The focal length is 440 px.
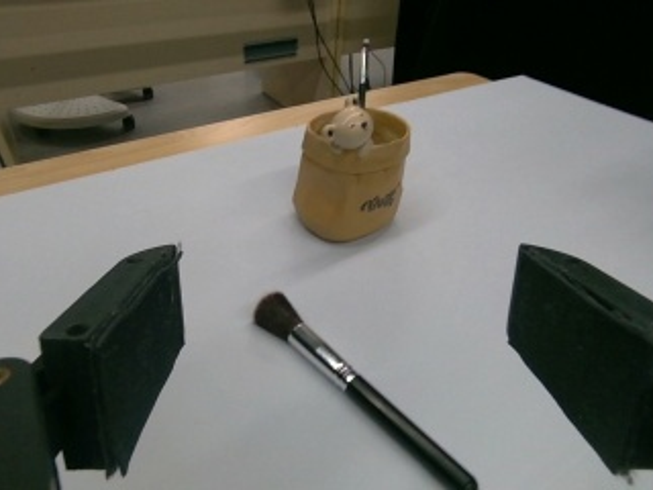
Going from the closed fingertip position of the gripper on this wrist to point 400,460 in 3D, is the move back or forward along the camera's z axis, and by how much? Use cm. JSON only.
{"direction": "forward", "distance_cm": 9.8}

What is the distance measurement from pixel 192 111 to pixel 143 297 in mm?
2120

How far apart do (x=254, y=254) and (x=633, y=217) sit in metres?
0.324

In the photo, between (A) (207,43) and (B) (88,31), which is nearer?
(B) (88,31)

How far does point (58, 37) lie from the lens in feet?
3.862

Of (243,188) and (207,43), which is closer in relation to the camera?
(243,188)

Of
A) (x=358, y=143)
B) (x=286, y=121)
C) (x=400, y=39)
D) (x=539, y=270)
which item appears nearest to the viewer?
(x=539, y=270)

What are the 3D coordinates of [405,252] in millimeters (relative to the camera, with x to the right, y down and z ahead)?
(58, 5, 336)

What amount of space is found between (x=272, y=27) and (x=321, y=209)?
140.8 cm

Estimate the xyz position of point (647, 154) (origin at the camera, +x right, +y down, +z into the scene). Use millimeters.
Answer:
(342, -97, 490)

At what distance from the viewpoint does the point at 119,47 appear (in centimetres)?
128.1

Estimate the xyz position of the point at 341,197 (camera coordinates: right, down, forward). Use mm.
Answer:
(10, -34, 312)

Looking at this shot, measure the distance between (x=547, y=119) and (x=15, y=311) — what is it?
1.905 feet

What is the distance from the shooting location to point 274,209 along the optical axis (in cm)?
36.8

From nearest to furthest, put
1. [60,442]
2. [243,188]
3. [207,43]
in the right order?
[60,442]
[243,188]
[207,43]

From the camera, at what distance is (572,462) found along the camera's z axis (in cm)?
21.7

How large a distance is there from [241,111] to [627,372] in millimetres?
2105

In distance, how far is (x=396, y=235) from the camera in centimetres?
35.1

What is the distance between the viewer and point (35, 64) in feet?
3.876

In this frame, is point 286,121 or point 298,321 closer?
point 298,321

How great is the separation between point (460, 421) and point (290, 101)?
6.494ft

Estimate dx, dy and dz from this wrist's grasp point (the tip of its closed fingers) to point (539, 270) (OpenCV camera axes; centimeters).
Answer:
(3.9, -0.2, -2.5)

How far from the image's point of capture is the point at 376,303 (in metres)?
0.292

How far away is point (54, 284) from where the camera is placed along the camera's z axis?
286 mm

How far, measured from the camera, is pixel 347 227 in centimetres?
32.5

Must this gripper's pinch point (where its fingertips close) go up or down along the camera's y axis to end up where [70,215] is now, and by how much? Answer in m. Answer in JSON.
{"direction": "up", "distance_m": 0.031}

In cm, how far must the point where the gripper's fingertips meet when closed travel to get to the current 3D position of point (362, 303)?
18.1
